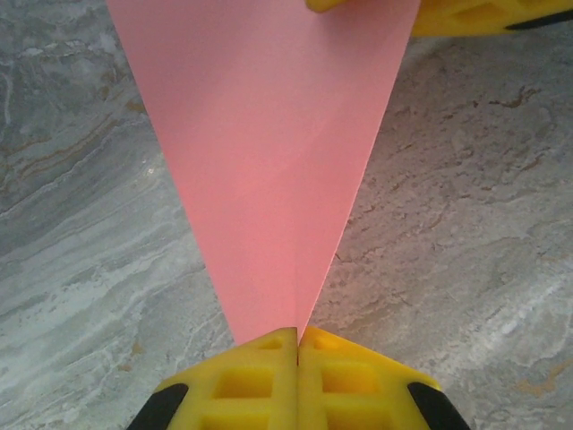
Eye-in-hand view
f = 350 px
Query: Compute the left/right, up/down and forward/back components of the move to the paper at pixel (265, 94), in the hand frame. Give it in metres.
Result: left by 0.011, up by 0.057 and forward by 0.059
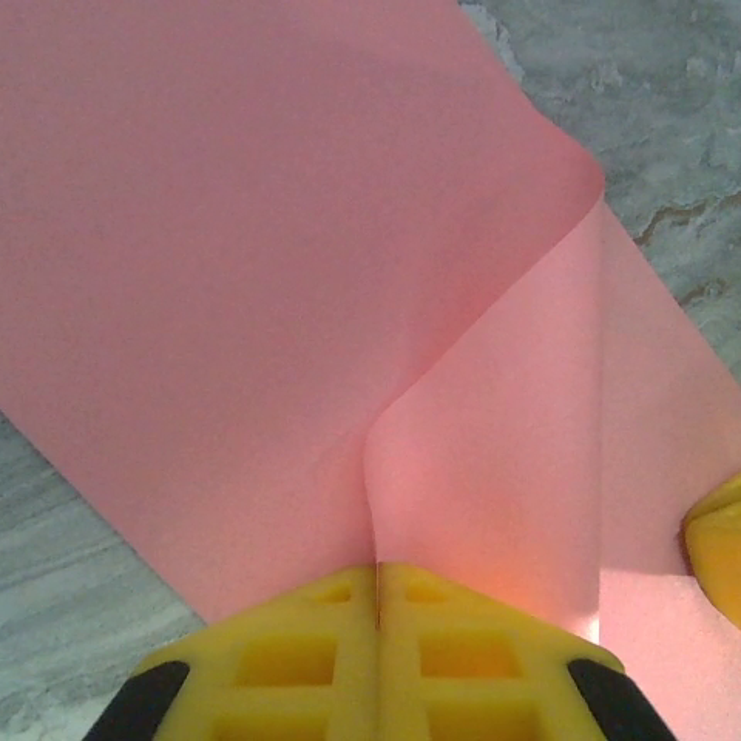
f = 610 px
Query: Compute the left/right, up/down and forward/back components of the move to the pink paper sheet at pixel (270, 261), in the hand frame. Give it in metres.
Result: left by 0.016, up by 0.047 and forward by 0.022
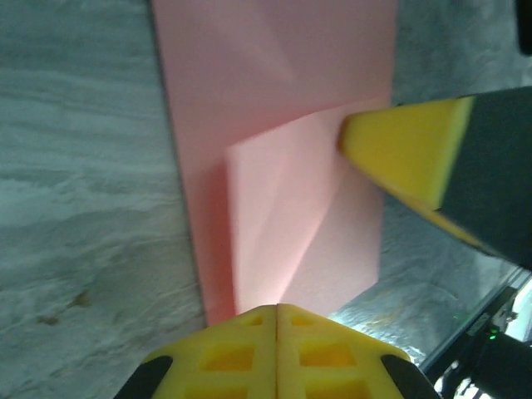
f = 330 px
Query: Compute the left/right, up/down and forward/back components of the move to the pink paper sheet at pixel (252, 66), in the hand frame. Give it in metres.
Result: left by 0.007, up by 0.066 and forward by 0.033
